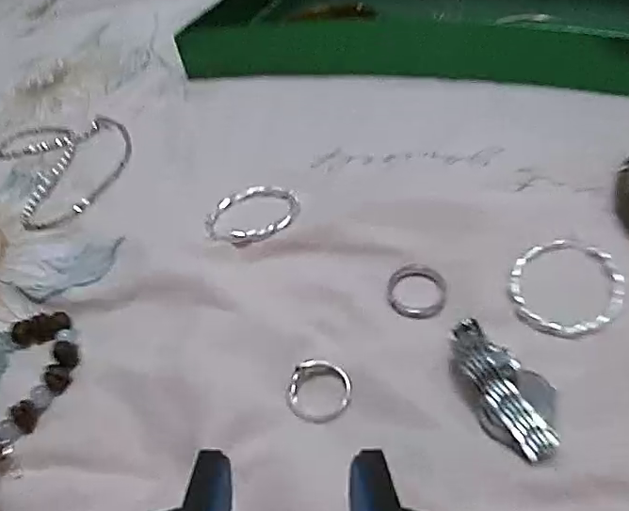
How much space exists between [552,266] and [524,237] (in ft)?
0.056

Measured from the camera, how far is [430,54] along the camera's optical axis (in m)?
0.289

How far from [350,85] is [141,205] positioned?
0.129 meters

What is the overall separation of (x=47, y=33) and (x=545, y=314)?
22.66 inches

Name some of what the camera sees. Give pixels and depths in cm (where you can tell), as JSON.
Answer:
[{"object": "metal watch", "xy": [505, 399], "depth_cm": 15.4}, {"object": "small silver ring", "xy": [318, 389]}, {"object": "larger silver hoop", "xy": [566, 289]}]

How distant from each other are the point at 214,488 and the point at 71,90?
0.367m

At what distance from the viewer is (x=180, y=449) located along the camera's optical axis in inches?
6.32

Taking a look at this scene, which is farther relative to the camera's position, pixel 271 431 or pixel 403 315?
pixel 403 315

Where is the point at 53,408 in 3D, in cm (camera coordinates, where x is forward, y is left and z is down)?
(17.9, 9.0, 5.1)

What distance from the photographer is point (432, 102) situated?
10.91 inches

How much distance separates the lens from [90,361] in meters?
0.191

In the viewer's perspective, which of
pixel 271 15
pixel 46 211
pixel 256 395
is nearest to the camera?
pixel 256 395

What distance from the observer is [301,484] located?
0.482ft

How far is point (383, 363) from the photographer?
0.562 feet

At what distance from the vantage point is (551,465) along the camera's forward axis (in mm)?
136

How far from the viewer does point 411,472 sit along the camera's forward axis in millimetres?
144

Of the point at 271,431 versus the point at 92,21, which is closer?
the point at 271,431

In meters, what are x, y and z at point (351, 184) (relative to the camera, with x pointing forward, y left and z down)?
(0.237, -0.015, -0.029)
